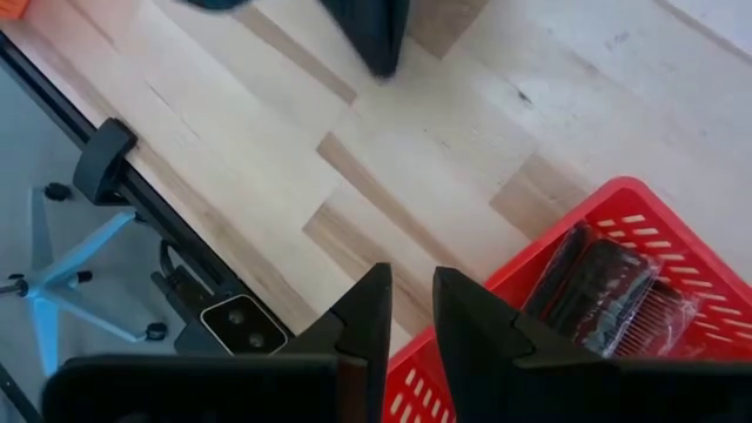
Need the left-right offset of the red basket at (623, 210) wrt the fingertips. Report lengths in inches. Number only. Use signs: + is right.
=> 3.7
Along the direction of approach, how far does the red basket at (623, 210) lie ahead of the tips (inches)? Number only.
=> 2.2
